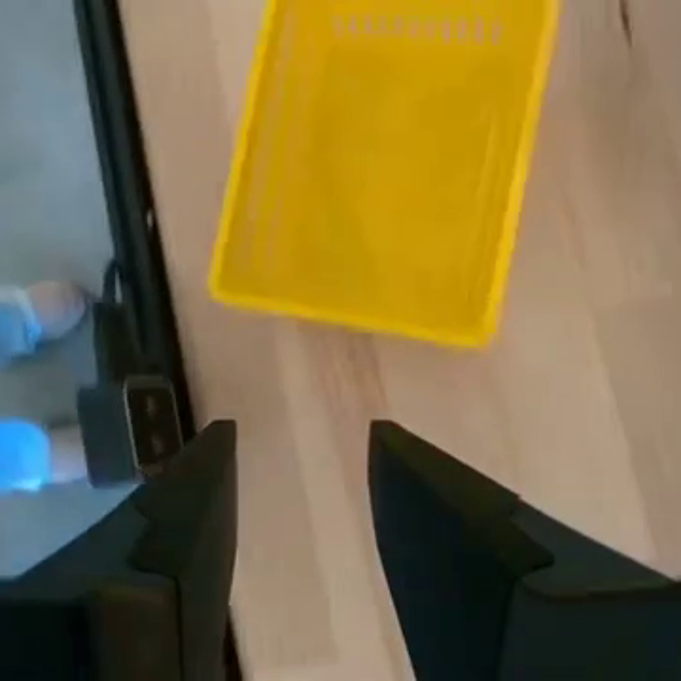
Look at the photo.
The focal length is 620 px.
**The distance from the gripper fingertips to the loose yellow basket located at (x=386, y=159) is what? Tell me briefly.**
0.213 meters away.

